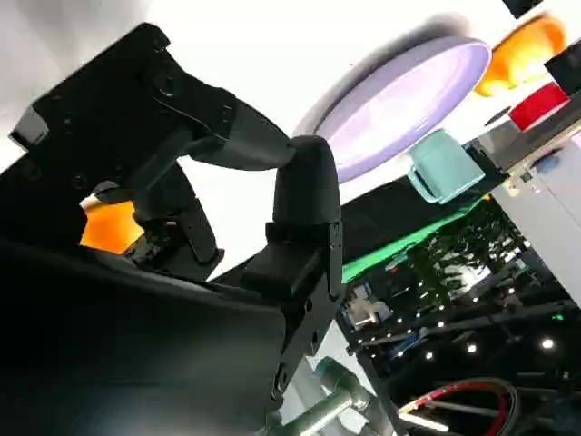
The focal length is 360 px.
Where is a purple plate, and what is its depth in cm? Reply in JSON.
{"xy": [399, 101], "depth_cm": 34.3}
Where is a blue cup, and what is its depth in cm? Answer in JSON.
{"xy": [445, 173], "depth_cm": 52.4}
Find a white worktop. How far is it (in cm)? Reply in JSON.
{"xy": [273, 54], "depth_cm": 20.3}
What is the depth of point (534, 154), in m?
1.861
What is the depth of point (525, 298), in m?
4.159
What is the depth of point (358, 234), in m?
0.974
